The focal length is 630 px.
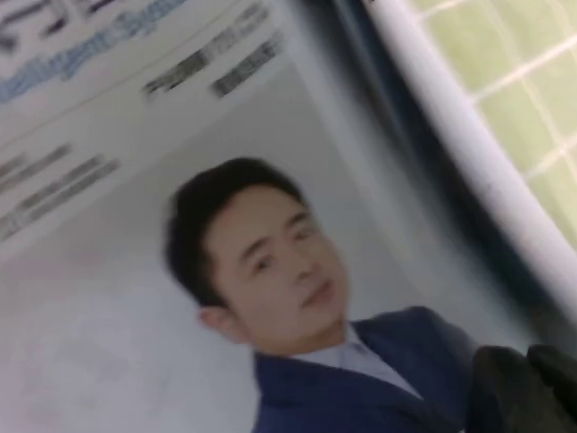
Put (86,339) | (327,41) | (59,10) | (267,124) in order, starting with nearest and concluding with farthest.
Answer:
1. (86,339)
2. (59,10)
3. (267,124)
4. (327,41)

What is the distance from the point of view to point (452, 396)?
9.38 inches

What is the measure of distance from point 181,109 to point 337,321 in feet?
0.302

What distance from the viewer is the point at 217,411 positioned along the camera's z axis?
192mm

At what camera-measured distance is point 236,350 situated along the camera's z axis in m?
0.201

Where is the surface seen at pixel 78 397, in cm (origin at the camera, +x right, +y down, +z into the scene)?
(-5.8, 5.1, 17.4)

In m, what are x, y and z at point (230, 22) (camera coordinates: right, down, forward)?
(-0.022, -0.072, 0.239)

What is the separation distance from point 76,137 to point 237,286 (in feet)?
0.227

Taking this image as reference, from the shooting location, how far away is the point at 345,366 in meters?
0.220

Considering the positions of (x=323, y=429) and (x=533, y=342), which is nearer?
(x=323, y=429)

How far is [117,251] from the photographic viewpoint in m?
0.191

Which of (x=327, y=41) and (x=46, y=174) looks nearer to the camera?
(x=46, y=174)

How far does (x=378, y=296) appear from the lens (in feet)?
0.777

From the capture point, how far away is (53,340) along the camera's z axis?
17.5 centimetres

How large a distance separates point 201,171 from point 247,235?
27mm

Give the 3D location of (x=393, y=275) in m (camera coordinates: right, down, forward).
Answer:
(0.040, 0.023, 0.243)

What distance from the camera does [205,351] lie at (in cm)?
19.6

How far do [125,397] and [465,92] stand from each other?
207 mm

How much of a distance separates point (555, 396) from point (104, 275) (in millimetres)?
134

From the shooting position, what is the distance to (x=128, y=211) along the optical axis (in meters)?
0.197

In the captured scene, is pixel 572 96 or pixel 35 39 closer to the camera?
pixel 35 39

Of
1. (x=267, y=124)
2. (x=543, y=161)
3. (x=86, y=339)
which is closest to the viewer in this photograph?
(x=86, y=339)
